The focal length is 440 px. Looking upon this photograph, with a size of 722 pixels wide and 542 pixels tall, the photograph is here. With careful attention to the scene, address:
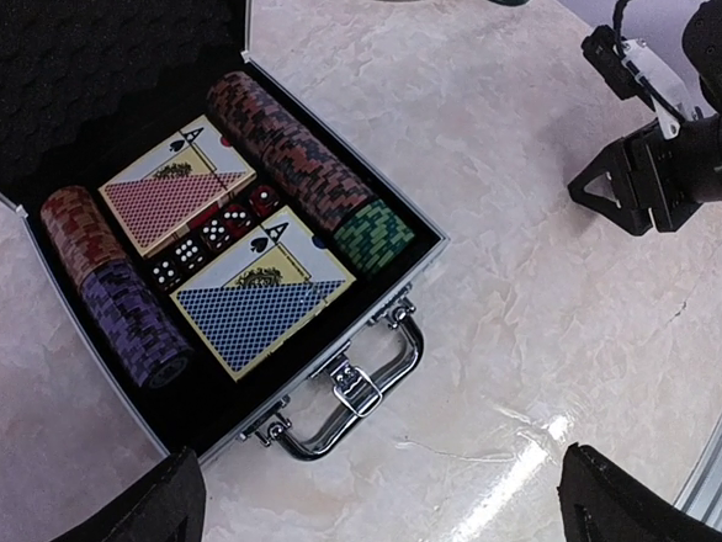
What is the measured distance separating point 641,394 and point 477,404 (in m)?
0.137

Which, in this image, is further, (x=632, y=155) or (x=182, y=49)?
(x=182, y=49)

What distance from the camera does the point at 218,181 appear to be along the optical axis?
0.263 m

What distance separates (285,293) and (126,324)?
0.297ft

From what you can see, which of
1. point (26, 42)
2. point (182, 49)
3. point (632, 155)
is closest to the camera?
point (26, 42)

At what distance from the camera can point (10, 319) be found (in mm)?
237

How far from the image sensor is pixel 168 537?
79 millimetres

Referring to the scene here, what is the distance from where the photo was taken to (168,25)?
0.224m

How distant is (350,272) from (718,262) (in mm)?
363

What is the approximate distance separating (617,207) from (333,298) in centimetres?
20.5

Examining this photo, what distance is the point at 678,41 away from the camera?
1.293 feet

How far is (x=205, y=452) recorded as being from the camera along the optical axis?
200mm

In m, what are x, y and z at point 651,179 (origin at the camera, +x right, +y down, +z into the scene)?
(0.181, -0.057, 0.227)

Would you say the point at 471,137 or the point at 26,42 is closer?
the point at 26,42

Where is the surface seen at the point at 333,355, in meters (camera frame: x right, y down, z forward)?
(-0.015, 0.045, 0.229)

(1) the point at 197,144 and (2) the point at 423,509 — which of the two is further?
(1) the point at 197,144

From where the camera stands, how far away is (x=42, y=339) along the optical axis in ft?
0.777

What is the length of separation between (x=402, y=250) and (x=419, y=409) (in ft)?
0.316

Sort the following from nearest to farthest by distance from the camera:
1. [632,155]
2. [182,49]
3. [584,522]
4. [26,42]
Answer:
[584,522] → [26,42] → [632,155] → [182,49]

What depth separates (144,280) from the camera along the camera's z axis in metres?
0.240

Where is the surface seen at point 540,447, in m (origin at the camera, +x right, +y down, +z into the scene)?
(0.115, 0.115, 0.251)

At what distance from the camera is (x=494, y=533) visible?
0.228m

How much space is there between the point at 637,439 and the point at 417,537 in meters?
0.175
